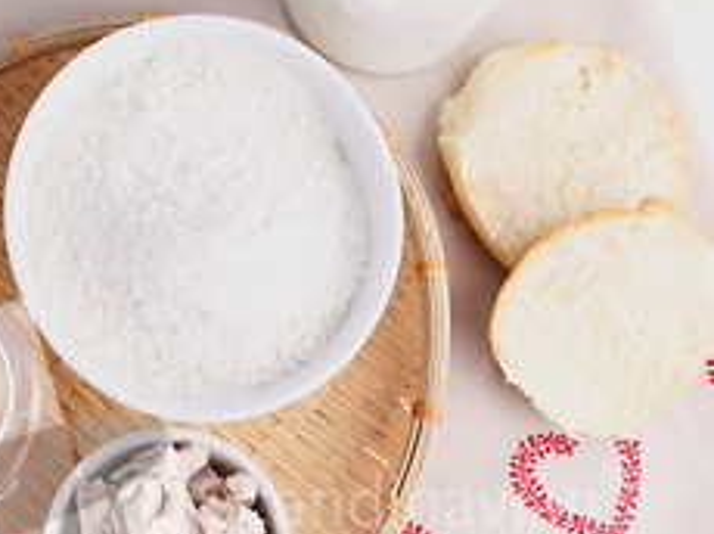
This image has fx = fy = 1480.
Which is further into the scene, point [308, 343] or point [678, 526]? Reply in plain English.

Looking at point [308, 343] and point [678, 526], the one further back is point [678, 526].

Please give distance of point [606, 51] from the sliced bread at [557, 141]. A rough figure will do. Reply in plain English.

Straight-line distance, point [606, 51] to the sliced bread at [557, 141]: 4 centimetres.

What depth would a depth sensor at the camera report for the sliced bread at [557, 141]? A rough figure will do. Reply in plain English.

The photo places the sliced bread at [557, 141] at a depth of 59 centimetres.

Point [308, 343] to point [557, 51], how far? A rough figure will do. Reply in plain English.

As the crow flies, point [308, 343] to point [557, 51] is 18 centimetres.

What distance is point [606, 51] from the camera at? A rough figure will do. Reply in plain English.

Seen from the camera, point [606, 51] lies at a depth of 59 centimetres.

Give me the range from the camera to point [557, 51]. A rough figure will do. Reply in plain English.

From the lens, point [557, 51] is about 59 centimetres away.

